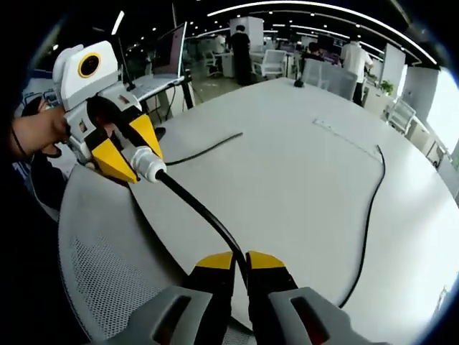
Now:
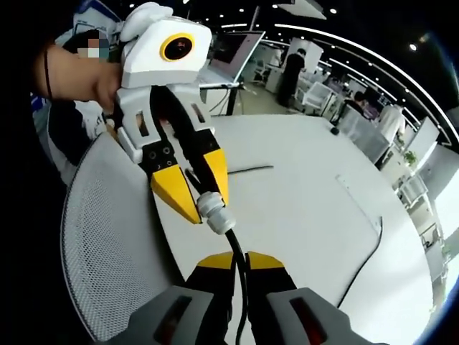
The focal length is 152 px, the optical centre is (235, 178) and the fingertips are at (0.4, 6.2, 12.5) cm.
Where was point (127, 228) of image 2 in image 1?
[117, 238]
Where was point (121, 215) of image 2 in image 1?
[109, 228]
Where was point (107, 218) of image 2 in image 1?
[98, 235]
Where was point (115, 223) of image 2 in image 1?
[106, 238]
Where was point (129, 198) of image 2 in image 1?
[114, 212]
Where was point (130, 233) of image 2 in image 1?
[121, 243]
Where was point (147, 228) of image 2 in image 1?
[138, 234]
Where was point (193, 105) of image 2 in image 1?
[120, 97]
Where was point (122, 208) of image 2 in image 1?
[109, 223]
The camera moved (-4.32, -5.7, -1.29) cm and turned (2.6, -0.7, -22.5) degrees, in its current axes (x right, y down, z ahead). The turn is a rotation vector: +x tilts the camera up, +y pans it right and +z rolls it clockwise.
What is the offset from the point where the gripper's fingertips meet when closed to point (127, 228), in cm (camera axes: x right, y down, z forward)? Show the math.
In image 1: (117, 238)
Lens distortion: too large to triangulate
Estimated depth ≈ 20.5 cm
Right of the camera ≈ -18.9 cm
Down from the camera ≈ 8.6 cm
Offset = (right, down, depth) − fingertips = (-18.9, 8.6, 20.5) − (0.4, 6.2, 12.5) = (-19.3, 2.4, 8.0) cm
Between the fingers? no
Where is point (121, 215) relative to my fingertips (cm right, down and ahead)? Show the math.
In image 1: (109, 228)
Lens distortion: too large to triangulate
Estimated depth ≈ 20.6 cm
Right of the camera ≈ -20.0 cm
Down from the camera ≈ 6.4 cm
Offset = (right, down, depth) − fingertips = (-20.0, 6.4, 20.6) − (0.4, 6.2, 12.5) = (-20.4, 0.2, 8.1) cm
Between the fingers? no
